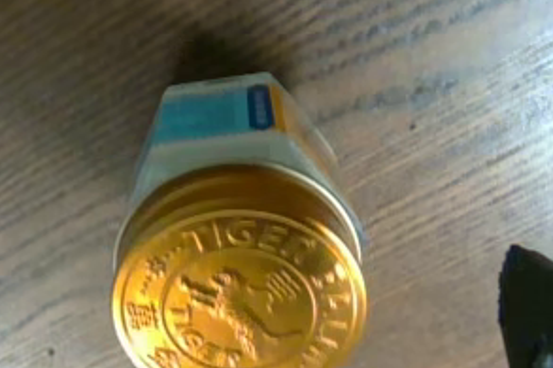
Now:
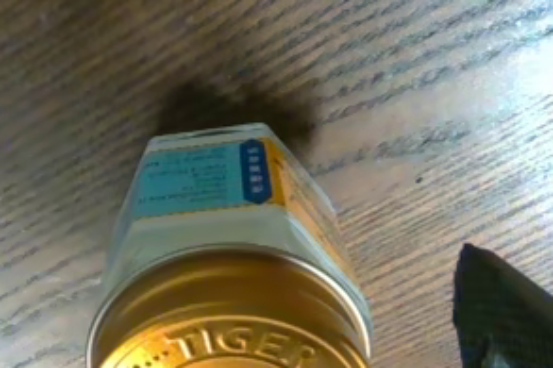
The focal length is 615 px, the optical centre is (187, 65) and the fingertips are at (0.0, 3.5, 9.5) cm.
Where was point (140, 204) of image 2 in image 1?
[159, 135]
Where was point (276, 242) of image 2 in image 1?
[277, 157]
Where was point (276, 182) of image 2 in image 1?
[278, 114]
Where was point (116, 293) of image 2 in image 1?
[138, 203]
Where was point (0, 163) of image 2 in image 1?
[32, 113]
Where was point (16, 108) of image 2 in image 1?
[46, 62]
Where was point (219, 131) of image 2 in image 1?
[228, 79]
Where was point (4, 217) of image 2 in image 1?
[34, 165]
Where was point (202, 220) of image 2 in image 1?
[213, 143]
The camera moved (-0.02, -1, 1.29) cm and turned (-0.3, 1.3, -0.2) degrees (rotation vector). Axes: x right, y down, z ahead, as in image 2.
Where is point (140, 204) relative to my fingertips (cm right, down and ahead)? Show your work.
Match in image 1: (159, 135)
Lens distortion: small
Without the rotation = (159, 135) rotated by (0.3, -1.3, 0.2) degrees = (145, 132)
Parallax in y = 132 − 204 = -72 px
Pixels from centre = 132 − 65 = 67 px
Depth = (focal length × move down − pixels from centre × move ahead) ÷ parallax = (615 × (-1) − 67 × 1.29) ÷ (-72) = (-615 − 86.43) ÷ (-72) = -701.43 ÷ (-72) = 9.7 cm
Right of the camera = (x − centre x) × depth ÷ focal length = (140 − 187) × 9.7 ÷ 615 = -0.7 cm
Down from the camera = (y − centre y) × depth ÷ focal length = (204 − 65) × 9.7 ÷ 615 = 2.2 cm
From the fingertips = (right, down, depth) − fingertips = (-0.7, 2.2, 9.7) − (0.0, 3.5, 9.5) = (-0.7, -1.3, 0.2) cm
Between the fingers? maybe
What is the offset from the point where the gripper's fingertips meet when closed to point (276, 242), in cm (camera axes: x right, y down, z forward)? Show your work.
Match in image 1: (277, 157)
Lens distortion: small
Without the rotation = (277, 157) rotated by (0.3, -1.3, 0.2) degrees = (262, 154)
Parallax in y = 154 − 242 = -88 px
Pixels from centre = 154 − 65 = 89 px
Depth = (focal length × move down − pixels from centre × move ahead) ÷ parallax = (615 × (-1) − 89 × 1.29) ÷ (-88) = (-615 − 114.81) ÷ (-88) = -729.81 ÷ (-88) = 8.3 cm
Right of the camera = (x − centre x) × depth ÷ focal length = (276 − 187) × 8.3 ÷ 615 = 1.2 cm
Down from the camera = (y − centre y) × depth ÷ focal length = (242 − 65) × 8.3 ÷ 615 = 2.4 cm
From the fingertips = (right, down, depth) − fingertips = (1.2, 2.4, 8.3) − (0.0, 3.5, 9.5) = (1.2, -1.1, -1.2) cm
Between the fingers? maybe
